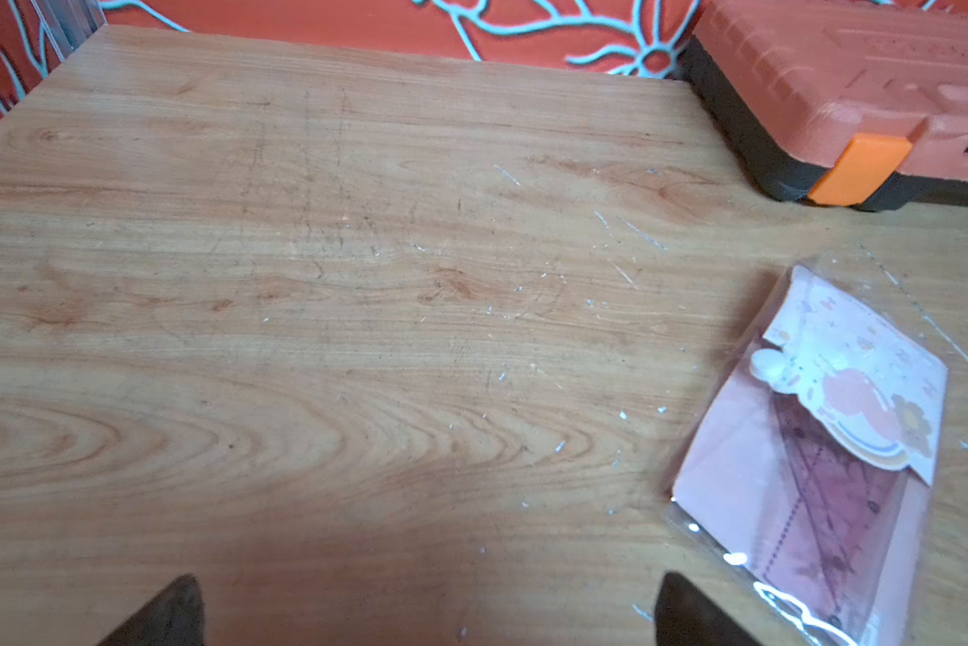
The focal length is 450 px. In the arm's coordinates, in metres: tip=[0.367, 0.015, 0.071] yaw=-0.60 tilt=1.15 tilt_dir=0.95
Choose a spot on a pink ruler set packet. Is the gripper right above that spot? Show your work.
Pink ruler set packet: pixel (804, 480)
Going straight down, the gripper lands at: (414, 639)
Offset right in the picture: about 0.153 m
Offset up in the picture: about 0.051 m
Picture right, in the arm's axes = (cos(yaw), sin(yaw)) = (cos(-0.60), sin(-0.60)) = (0.825, -0.565)
Picture up, in the arm's axes = (-sin(yaw), cos(yaw)) = (0.565, 0.825)
Move = offset right * picture right + offset up * picture up = 0.153 * (0.825, -0.565) + 0.051 * (0.565, 0.825) = (0.155, -0.044) m
Goal = tip + move = (0.367, 0.015) + (0.155, -0.044) = (0.522, -0.029) m
Length of the move = sqrt(0.155^2 + (-0.044)^2) = 0.161 m
Lined up (within 0.02 m)? 0.161 >= 0.02, so no
